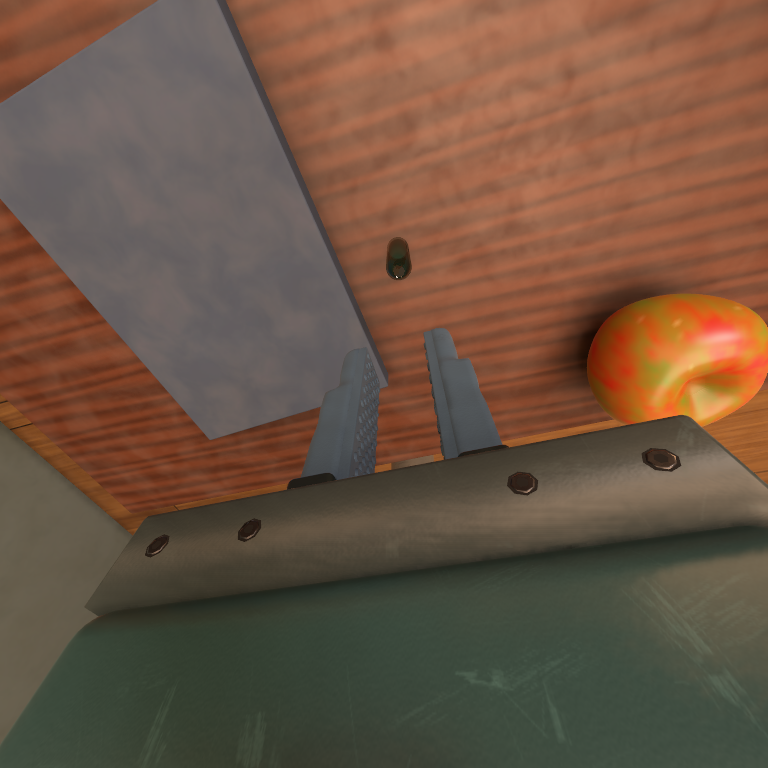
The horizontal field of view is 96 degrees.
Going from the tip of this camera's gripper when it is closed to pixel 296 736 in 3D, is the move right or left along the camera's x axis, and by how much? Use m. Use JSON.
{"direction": "left", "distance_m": 0.017}

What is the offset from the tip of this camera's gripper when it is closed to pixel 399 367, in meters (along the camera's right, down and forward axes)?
(0.012, -0.009, 0.280)

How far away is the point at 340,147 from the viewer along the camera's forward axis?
0.308 m

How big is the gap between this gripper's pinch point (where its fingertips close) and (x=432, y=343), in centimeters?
2.2

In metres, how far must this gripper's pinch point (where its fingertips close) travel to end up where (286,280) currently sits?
0.240

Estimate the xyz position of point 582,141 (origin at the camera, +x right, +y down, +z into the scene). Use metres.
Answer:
(0.174, -0.212, 0.302)

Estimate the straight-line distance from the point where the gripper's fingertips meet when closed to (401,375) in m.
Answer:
0.287

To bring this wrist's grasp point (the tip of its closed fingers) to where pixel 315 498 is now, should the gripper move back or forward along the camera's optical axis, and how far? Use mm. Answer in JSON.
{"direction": "back", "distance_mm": 85}

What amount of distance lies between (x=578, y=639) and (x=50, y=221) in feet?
1.547

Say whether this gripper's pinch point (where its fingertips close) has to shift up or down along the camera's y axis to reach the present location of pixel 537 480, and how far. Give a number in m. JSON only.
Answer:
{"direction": "down", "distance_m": 0.027}

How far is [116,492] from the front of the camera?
0.577 m

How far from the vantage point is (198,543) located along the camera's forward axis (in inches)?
2.62

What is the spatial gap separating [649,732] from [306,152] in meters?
0.380

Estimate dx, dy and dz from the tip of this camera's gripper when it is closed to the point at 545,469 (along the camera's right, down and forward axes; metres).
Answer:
(0.020, 0.026, -0.095)

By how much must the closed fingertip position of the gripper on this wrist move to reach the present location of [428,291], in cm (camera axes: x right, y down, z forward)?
(4.2, -9.0, 22.6)

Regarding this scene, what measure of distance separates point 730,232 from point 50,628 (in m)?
2.506

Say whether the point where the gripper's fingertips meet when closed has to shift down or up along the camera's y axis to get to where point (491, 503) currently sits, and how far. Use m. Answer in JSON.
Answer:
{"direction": "down", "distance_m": 0.030}

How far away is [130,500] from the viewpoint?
1.927 ft

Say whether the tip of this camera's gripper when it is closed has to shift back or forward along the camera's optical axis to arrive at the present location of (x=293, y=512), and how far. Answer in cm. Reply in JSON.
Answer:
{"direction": "back", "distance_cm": 8.6}

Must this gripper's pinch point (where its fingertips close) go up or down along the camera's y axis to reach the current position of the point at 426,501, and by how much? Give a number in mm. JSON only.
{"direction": "down", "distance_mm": 31}
